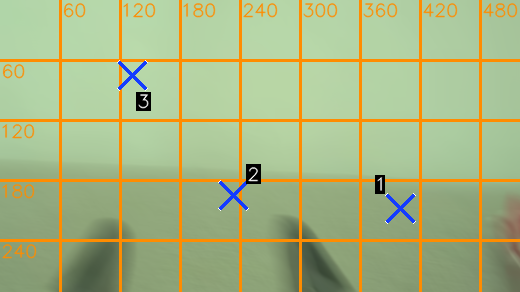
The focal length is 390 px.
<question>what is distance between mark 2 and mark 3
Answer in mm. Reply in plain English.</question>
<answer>Just about 309 mm.</answer>
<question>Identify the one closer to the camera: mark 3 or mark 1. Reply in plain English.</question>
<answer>That's mark 1.</answer>
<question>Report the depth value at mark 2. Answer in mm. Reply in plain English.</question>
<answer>It's roughly 390 mm from the lens.</answer>
